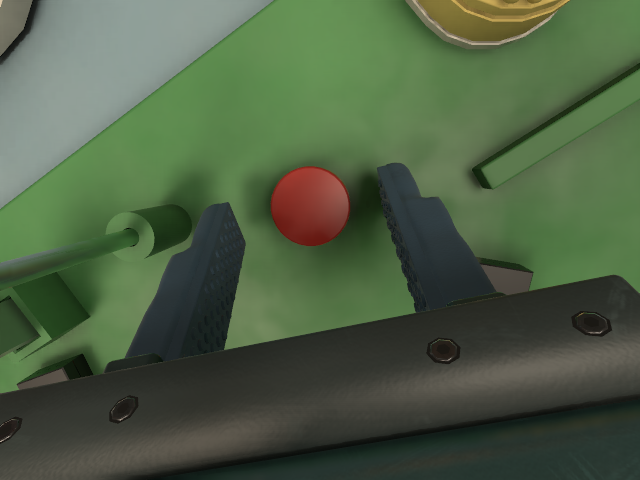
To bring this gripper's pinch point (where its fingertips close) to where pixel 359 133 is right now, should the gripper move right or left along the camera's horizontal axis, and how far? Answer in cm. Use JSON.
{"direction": "right", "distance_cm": 2.1}

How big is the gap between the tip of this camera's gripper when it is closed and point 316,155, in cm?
2.8

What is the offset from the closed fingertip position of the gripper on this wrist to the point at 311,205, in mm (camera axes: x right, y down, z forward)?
(1, -1, 7)

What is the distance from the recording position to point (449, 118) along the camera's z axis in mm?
162

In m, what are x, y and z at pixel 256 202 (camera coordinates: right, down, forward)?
(-0.027, -0.016, 0.173)

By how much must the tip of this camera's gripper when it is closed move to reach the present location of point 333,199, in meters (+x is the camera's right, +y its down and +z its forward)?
(0.010, -0.003, 0.006)

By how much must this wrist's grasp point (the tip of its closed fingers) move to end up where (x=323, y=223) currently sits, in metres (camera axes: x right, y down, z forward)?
(0.006, 0.006, 0.008)

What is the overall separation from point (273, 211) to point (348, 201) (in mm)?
30

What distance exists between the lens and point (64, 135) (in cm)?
18.2

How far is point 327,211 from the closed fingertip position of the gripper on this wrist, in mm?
10

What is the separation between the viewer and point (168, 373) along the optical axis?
0.067 m

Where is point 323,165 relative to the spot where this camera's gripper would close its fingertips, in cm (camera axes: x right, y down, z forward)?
(0.6, -1.9, 1.7)

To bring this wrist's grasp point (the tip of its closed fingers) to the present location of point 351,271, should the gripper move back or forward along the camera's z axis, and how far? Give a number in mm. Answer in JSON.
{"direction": "forward", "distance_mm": 24}

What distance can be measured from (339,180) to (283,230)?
0.030 m

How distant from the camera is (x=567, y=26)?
15.4cm

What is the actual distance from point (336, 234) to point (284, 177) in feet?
0.100

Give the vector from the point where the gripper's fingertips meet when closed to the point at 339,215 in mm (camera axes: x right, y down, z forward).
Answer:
(12, 3, 7)

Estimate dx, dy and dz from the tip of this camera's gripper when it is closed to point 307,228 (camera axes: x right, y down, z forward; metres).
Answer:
(0.000, 0.008, 0.009)

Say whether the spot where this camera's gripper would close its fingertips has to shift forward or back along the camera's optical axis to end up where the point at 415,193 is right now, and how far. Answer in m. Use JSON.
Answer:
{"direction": "back", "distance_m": 0.029}

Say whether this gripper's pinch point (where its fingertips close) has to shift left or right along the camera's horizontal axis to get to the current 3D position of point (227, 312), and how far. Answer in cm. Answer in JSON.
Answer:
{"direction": "left", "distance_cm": 2.4}
